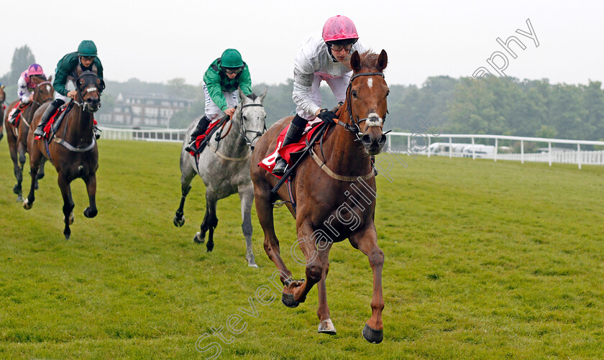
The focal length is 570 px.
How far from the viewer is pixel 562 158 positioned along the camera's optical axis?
2547 centimetres

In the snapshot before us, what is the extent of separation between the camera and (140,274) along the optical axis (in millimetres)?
7730

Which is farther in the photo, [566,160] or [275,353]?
[566,160]

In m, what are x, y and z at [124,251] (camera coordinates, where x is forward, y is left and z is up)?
(8.98, 2.81, -1.14)

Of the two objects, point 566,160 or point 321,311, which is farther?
point 566,160

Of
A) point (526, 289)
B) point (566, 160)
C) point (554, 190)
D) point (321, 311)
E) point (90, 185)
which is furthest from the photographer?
point (566, 160)

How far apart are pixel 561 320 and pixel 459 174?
13118mm

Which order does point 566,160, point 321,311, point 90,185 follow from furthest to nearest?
1. point 566,160
2. point 90,185
3. point 321,311

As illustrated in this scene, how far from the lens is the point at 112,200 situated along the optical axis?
13.5 metres

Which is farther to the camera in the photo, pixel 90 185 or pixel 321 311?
pixel 90 185

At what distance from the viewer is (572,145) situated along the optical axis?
46.7 m

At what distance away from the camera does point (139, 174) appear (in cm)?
1778

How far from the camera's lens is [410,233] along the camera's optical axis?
1039 centimetres

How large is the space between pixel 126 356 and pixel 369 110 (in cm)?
307

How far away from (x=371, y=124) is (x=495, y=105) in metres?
40.7

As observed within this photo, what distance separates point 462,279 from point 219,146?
394 cm

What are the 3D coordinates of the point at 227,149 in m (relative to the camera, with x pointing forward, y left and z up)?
(8.25, 1.08, 0.44)

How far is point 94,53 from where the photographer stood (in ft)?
28.1

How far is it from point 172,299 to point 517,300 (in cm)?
412

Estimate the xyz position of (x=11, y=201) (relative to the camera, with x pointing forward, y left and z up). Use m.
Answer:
(12.58, 6.44, -0.48)

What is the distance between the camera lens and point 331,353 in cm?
518

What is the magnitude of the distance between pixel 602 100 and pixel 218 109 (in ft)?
184

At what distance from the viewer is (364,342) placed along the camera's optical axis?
18.1 ft
